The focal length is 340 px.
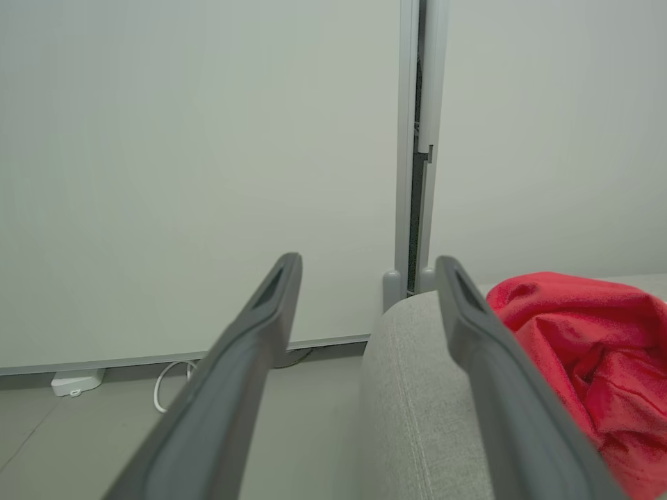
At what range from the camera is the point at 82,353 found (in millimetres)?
773

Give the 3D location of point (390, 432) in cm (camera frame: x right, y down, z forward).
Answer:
(5.1, 16.6, 30.5)

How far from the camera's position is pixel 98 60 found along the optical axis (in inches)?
21.48

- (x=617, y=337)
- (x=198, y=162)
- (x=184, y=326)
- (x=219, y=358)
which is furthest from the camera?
(x=184, y=326)

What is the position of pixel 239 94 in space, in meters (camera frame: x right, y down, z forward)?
(-0.154, -0.255, 0.575)

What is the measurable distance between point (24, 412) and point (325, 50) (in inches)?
37.50

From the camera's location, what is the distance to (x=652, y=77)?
0.564 m

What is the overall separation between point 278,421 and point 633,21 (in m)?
1.008

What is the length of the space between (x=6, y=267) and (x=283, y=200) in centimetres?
53.7

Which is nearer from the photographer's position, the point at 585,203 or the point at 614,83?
the point at 614,83

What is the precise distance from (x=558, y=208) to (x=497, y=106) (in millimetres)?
269

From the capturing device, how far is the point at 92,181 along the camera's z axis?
62.3 centimetres

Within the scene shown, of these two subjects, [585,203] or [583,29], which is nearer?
[583,29]

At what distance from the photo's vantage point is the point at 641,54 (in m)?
0.548

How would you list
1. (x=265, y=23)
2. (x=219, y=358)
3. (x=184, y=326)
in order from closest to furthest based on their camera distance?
(x=219, y=358), (x=265, y=23), (x=184, y=326)

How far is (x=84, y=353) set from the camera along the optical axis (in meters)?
0.774

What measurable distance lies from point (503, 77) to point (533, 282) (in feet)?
1.605

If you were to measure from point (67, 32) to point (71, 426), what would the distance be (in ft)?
2.376

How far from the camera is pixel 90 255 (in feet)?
2.231

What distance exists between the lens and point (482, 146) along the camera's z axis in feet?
2.043

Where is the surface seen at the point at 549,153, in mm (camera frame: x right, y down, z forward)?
(428, -193, 629)

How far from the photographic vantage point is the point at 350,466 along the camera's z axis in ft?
1.946
